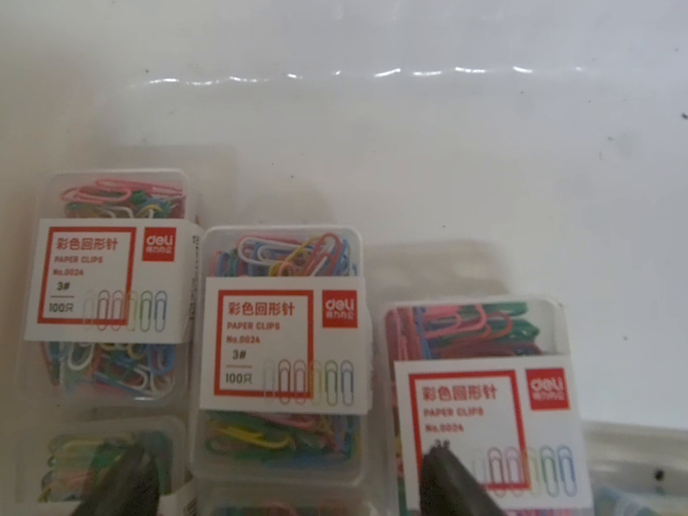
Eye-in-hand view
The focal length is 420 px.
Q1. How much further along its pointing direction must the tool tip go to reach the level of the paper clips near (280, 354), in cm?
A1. Around 3.1 cm to go.

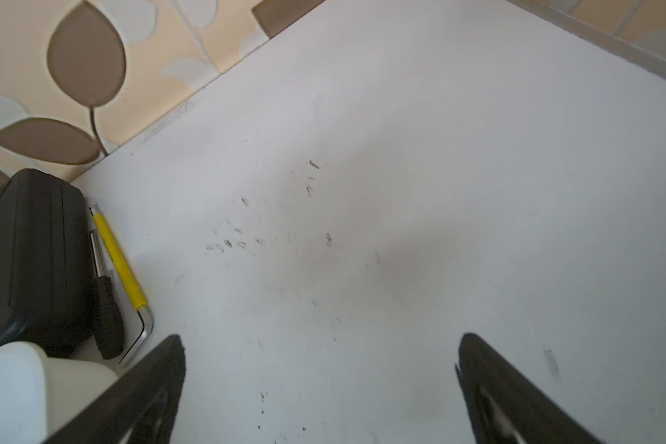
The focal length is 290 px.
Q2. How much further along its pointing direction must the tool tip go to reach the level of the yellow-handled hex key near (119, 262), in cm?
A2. Around 15.0 cm to go.

